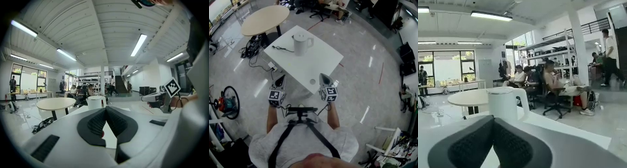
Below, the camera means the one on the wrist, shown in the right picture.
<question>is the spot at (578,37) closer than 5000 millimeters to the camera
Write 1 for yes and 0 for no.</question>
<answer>1</answer>
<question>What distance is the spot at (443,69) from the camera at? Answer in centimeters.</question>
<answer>303.8</answer>
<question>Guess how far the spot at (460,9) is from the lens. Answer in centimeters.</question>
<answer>140.0</answer>
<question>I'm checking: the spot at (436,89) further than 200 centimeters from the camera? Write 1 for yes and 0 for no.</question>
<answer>1</answer>
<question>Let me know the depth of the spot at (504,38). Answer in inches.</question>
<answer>139.7</answer>
